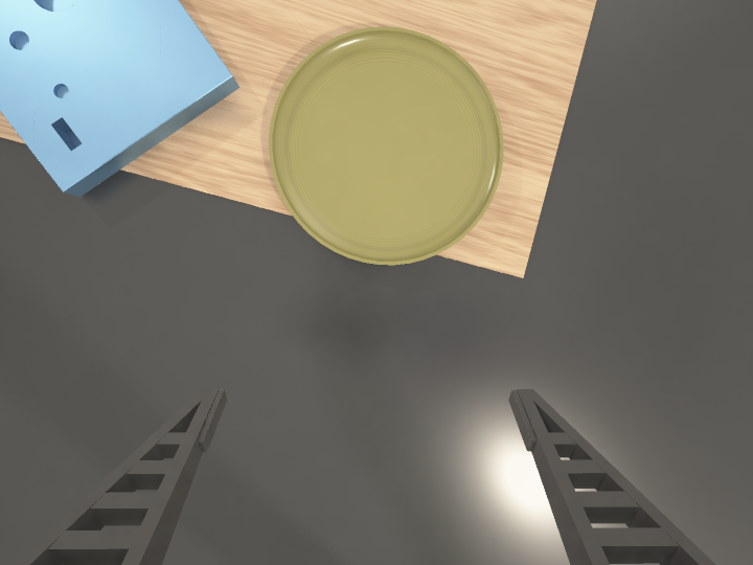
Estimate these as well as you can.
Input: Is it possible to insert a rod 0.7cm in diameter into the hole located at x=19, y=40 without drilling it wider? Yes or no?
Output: Yes.
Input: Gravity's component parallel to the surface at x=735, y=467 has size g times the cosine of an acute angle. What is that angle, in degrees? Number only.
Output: 90
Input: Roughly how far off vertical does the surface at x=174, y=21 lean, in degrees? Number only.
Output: 90
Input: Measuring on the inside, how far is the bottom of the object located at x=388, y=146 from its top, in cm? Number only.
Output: 0.9
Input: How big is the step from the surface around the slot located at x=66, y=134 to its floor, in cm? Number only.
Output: 1.2
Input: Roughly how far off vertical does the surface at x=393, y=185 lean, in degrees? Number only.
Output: 90
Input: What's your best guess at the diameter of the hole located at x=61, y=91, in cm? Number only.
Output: 0.9
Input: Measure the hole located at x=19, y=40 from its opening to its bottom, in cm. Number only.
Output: 0.4
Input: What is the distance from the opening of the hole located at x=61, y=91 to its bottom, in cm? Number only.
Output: 0.3
